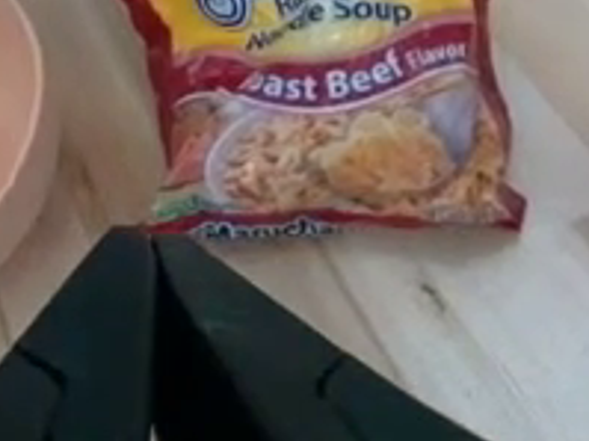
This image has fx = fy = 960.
Determine whether pixel (522,96) or pixel (190,294) is closer to the camera.
Pixel (190,294)
Determine whether pixel (69,324) or pixel (229,173) is closer to the camera.
Pixel (69,324)
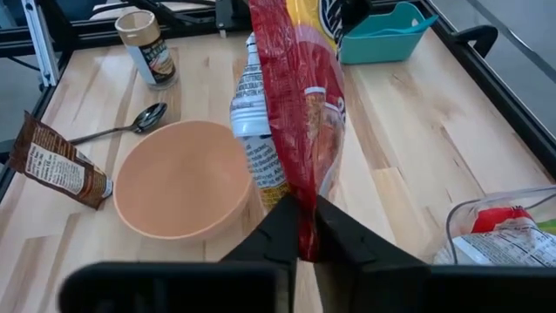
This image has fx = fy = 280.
Determine whether pixel (281,23) or pixel (478,201) is closer to the camera.
Pixel (281,23)
Determine whether pixel (535,46) or pixel (291,16) is closer to the camera.
Pixel (291,16)
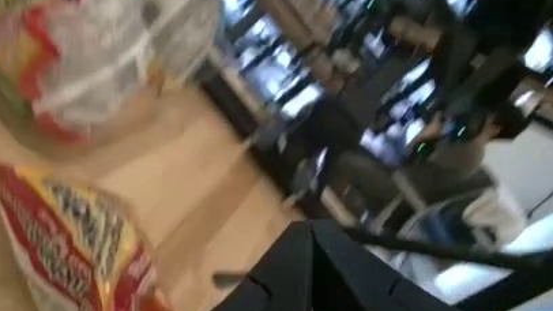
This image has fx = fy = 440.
Determine whether pixel (496,157) or pixel (538,0) is closer to the camera.
Pixel (538,0)
Determine whether pixel (215,45) or pixel (394,295) is closer to the camera.
Pixel (394,295)
